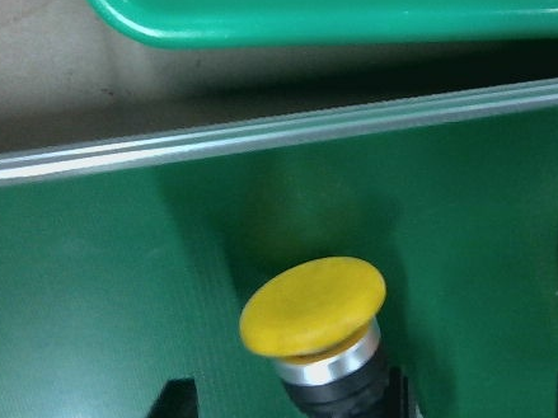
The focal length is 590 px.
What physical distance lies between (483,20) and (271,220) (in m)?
0.097

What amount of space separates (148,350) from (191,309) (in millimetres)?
17

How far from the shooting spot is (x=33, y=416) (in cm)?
17.6

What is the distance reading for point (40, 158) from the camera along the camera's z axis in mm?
157

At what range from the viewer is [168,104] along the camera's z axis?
21.9 centimetres

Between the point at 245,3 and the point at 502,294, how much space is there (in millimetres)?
122

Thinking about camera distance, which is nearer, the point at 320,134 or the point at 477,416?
the point at 320,134

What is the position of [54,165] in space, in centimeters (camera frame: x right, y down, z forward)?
(-5.6, -1.1, 15.3)

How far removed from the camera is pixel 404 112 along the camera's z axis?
0.156 metres

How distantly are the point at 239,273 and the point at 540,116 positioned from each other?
0.093 m

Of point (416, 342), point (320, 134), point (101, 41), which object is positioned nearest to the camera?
point (320, 134)

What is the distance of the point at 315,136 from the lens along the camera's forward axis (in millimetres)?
154

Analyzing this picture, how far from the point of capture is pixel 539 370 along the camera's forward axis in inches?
7.25

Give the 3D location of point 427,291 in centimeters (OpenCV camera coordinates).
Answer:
(4.4, 2.4, 17.3)

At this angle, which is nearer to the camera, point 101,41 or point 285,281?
point 285,281

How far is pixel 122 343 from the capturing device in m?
0.168

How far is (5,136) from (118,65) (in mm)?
49

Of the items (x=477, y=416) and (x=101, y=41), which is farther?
(x=101, y=41)

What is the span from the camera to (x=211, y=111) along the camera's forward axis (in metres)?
0.220

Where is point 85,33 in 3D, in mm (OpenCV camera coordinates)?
(-67, -61, 209)

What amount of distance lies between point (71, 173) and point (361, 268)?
0.262ft

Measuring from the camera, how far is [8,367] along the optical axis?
0.170 meters

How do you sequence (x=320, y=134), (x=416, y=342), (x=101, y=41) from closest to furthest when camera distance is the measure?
(x=320, y=134) < (x=416, y=342) < (x=101, y=41)
